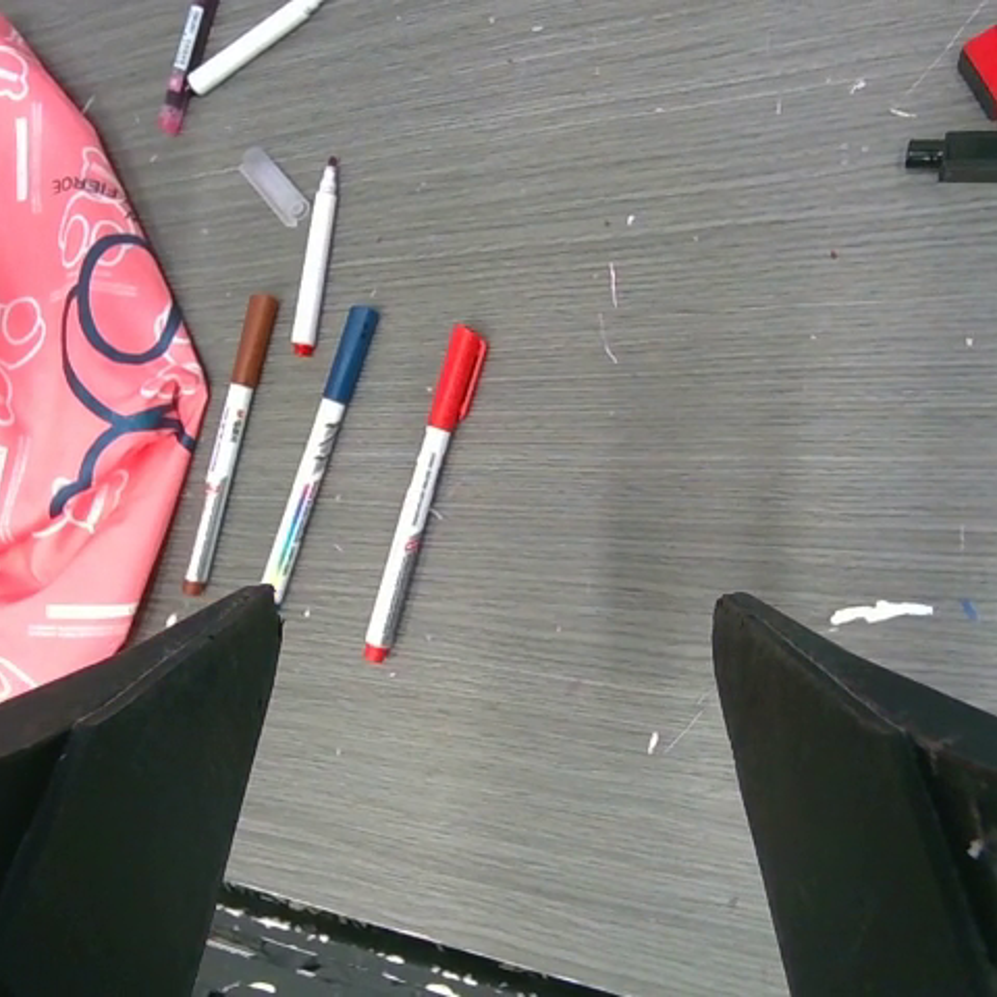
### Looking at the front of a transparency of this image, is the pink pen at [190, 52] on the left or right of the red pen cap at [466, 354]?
left

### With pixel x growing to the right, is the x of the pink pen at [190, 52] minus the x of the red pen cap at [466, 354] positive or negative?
negative

